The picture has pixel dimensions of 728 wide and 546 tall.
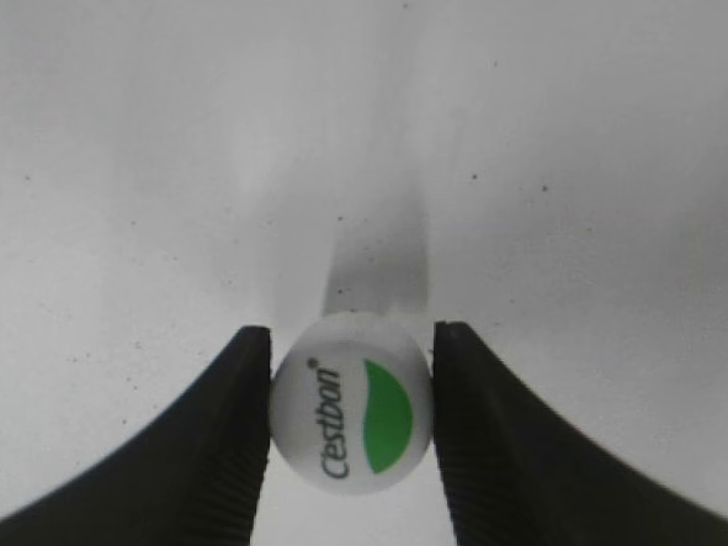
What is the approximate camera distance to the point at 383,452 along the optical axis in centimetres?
10.9

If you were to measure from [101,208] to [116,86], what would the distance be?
0.025 metres

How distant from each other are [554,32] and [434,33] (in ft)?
0.070

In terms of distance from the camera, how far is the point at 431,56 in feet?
0.360

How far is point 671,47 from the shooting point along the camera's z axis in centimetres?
10.7

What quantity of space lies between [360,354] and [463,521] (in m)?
0.031

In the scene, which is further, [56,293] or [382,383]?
[56,293]

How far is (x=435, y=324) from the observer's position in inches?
4.75

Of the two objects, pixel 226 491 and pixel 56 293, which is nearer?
pixel 226 491

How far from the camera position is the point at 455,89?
0.365 ft

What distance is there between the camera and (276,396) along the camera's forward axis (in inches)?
4.38

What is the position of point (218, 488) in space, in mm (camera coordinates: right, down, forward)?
(-19, 28, 82)

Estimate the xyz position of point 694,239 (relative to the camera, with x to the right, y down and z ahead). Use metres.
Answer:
(0.064, -0.007, 0.118)

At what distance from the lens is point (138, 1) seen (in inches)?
4.31

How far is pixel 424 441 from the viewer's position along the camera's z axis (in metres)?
0.110

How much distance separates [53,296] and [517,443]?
0.331 ft

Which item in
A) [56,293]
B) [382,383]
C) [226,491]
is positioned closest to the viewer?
[226,491]

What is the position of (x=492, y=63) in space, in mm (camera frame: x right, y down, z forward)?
(23, -38, 110)

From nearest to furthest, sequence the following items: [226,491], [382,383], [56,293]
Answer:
1. [226,491]
2. [382,383]
3. [56,293]

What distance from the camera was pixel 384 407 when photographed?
10.7cm

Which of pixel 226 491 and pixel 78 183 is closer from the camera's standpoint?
pixel 226 491

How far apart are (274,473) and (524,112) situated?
95 mm

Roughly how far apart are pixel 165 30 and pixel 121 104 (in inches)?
0.66
